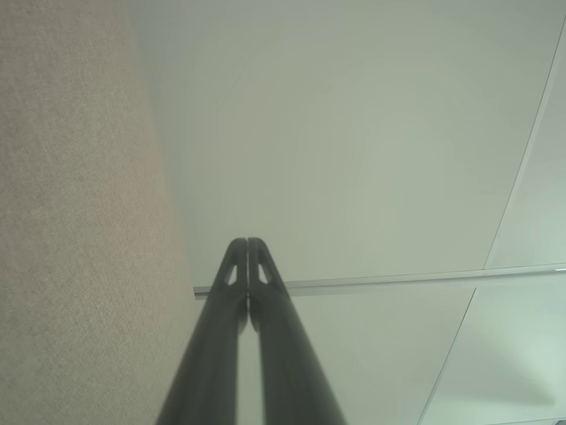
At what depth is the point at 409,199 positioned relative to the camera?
781 mm

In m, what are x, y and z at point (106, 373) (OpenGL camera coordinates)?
(-0.147, -0.135, -0.218)

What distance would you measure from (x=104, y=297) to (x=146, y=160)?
7.24 inches

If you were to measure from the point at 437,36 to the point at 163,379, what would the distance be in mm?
774

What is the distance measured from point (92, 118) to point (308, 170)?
0.54 metres

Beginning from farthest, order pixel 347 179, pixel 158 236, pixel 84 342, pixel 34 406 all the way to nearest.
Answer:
pixel 347 179 → pixel 158 236 → pixel 84 342 → pixel 34 406

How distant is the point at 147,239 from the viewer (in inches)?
12.71

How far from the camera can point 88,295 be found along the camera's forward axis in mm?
205

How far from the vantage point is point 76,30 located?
0.22 metres

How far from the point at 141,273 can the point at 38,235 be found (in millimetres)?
146

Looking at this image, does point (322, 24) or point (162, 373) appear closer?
point (162, 373)

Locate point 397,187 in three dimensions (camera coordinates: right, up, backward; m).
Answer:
(0.285, 0.063, -0.763)

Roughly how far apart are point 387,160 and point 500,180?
30.1 cm

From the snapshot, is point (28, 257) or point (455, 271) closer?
point (28, 257)

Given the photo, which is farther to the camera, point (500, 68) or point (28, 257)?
point (500, 68)

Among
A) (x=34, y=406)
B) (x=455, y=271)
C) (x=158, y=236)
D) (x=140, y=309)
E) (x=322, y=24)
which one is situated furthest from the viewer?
(x=455, y=271)

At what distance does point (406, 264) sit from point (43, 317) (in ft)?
2.96

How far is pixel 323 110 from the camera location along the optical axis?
0.66m

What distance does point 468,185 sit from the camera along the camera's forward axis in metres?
0.77

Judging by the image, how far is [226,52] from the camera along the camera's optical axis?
0.59m

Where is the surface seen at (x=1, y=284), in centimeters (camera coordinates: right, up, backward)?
(-15.1, -3.9, -13.4)

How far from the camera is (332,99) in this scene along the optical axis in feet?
2.14

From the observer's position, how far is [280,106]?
648 millimetres
